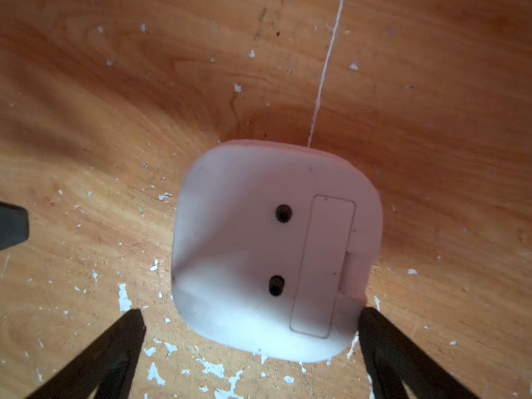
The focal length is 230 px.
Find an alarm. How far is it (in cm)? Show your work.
Location: (268, 249)
Edges: (174, 227), (371, 270)
Span in pixels = √((371 - 174)² + (270 - 227)²) = 202 px
True span ≈ 8.6 cm
Depth = focal length × true span / span in pixels = 230 × 8.6 / 202 = 9.8 cm
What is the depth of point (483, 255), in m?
0.126
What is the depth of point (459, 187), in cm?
12.3
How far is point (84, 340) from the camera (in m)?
0.165
